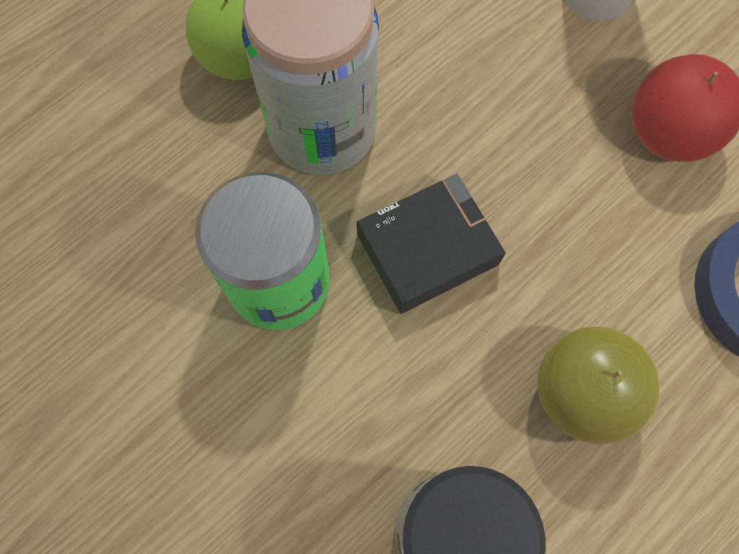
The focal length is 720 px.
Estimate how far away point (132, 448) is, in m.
0.49
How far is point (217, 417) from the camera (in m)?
0.49
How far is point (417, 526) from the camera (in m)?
0.37
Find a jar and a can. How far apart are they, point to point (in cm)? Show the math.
Jar: pixel (315, 78), depth ≈ 42.7 cm
Can: pixel (265, 249), depth ≈ 41.6 cm
Difference across the image ≈ 10.5 cm
Depth difference = 42.7 − 41.6 = 1.1 cm
Distance = √(difference across the image² + depth difference²) = √(10.5² + 1.1²) = 10.6 cm
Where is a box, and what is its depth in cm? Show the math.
Location: (429, 243)
Opposite edges: (376, 269), (482, 215)
Size in pixels = √((482 − 376)² + (269 − 215)²) = 119 px
Actual size ≈ 8.4 cm
Distance from the camera = focal length × actual size ÷ size in pixels = 720 × 8.4 ÷ 119 = 50.8 cm
